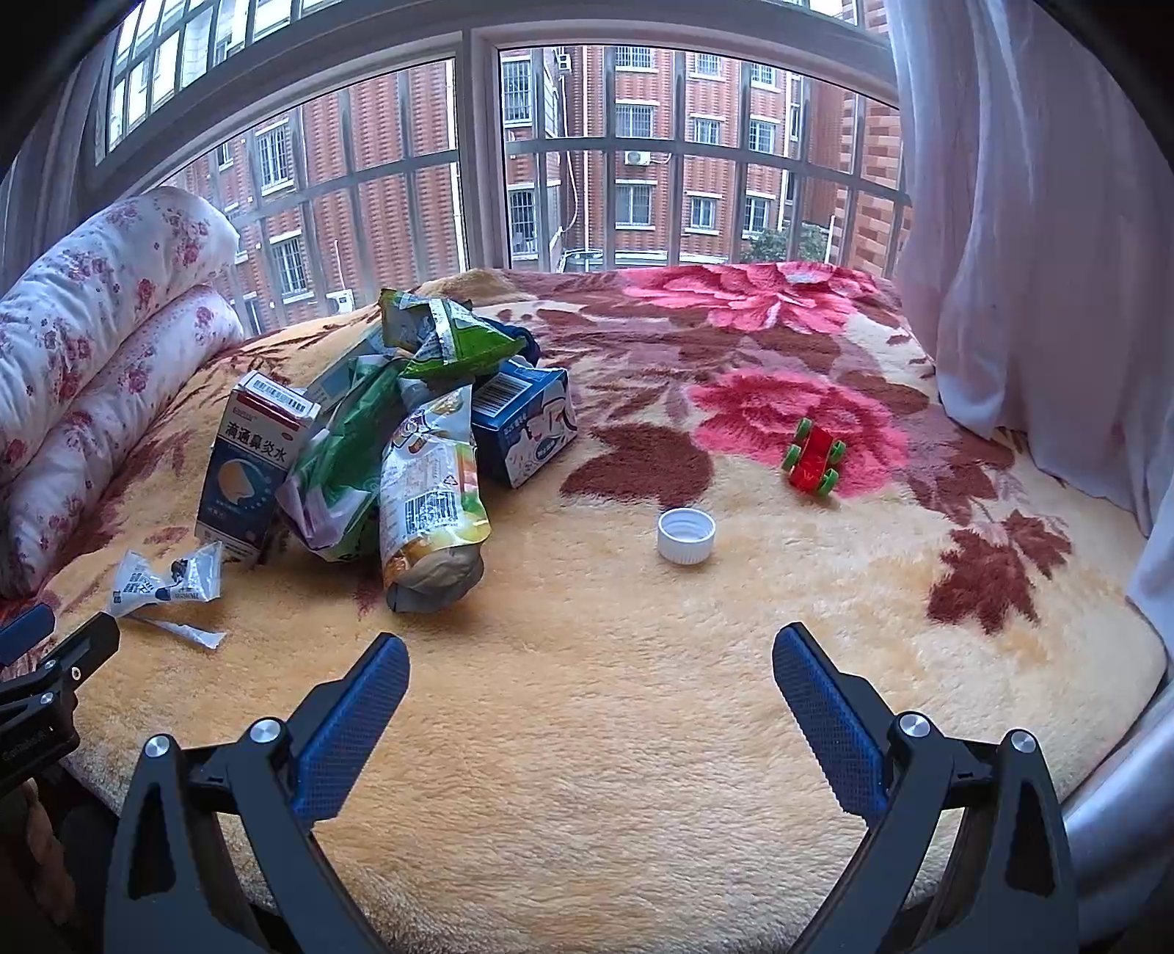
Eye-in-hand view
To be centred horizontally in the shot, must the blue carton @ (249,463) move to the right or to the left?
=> right
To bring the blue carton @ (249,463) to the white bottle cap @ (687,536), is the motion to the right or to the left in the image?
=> right
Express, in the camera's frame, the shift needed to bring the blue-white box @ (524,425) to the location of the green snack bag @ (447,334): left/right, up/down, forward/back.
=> left by 2.0 inches, up by 2.4 inches, back by 0.4 inches
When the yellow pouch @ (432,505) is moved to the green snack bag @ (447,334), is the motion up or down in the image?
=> up
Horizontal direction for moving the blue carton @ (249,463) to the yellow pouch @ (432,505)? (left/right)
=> right
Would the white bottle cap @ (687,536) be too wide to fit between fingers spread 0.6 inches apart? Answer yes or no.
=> yes
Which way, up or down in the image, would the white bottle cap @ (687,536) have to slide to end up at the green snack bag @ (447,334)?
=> up
